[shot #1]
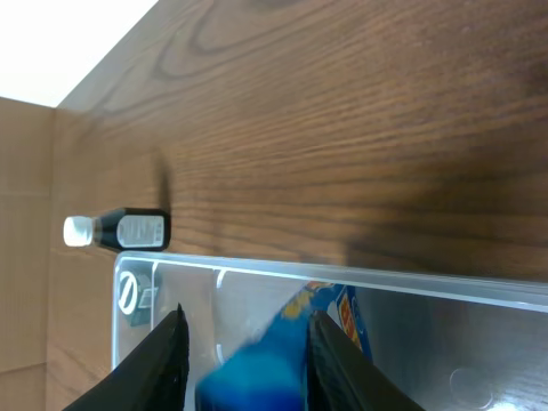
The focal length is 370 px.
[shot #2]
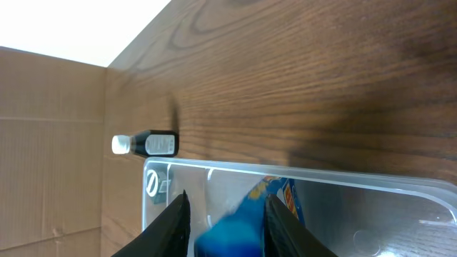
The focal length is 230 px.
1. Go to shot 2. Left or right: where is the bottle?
left
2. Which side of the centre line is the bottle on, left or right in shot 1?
left
